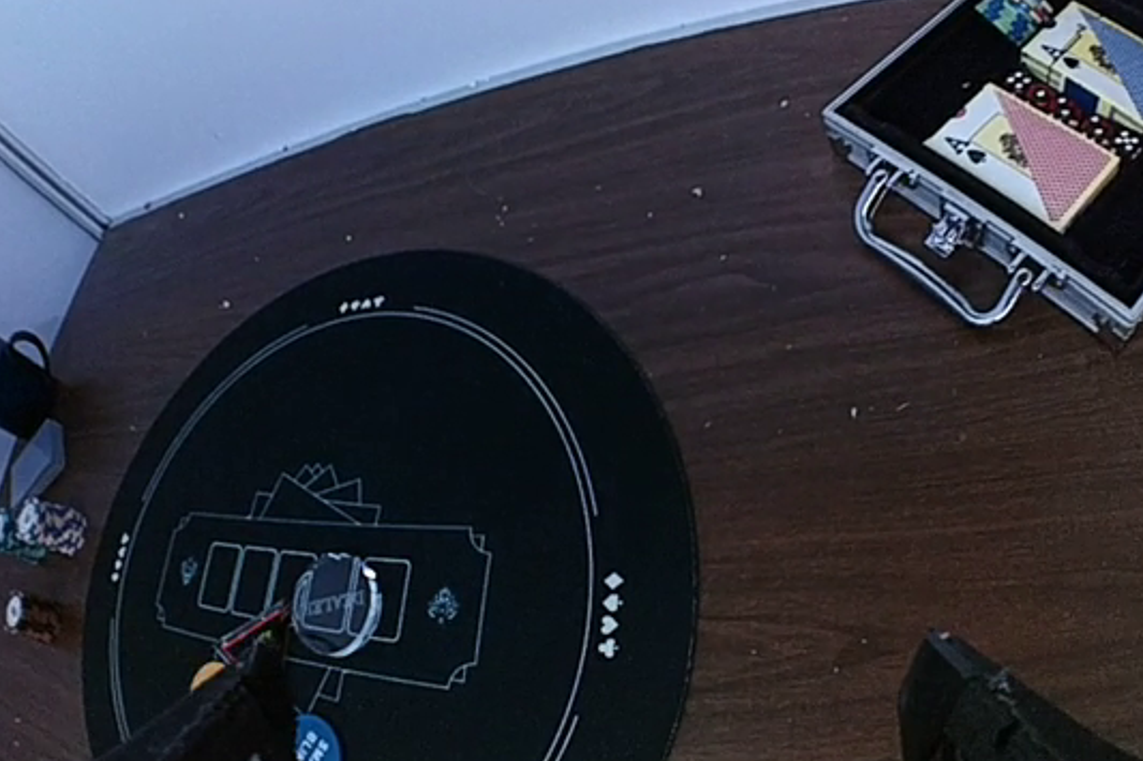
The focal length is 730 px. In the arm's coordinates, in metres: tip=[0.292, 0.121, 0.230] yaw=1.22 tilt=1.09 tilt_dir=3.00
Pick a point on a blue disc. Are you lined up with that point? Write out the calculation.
Blue disc: at (318, 747)
Spot straight below the gripper: (807, 731)
Error right in the image ≈ -0.257 m
Error up in the image ≈ -0.009 m
Image right, in the arm's axes = (cos(yaw), sin(yaw)) = (cos(1.22), sin(1.22)) = (0.344, 0.939)
Image up, in the arm's axes = (-sin(yaw), cos(yaw)) = (-0.939, 0.344)
Move = error right * image right + error up * image up = -0.257 * (0.344, 0.939) + (-0.009) * (-0.939, 0.344) = (-0.080, -0.244) m
Goal = tip + move = (0.292, 0.121) + (-0.080, -0.244) = (0.212, -0.123) m
Length of the move = sqrt((-0.080)^2 + (-0.244)^2) = 0.257 m
Lined up (within 0.02 m)? 0.257 >= 0.02, so no
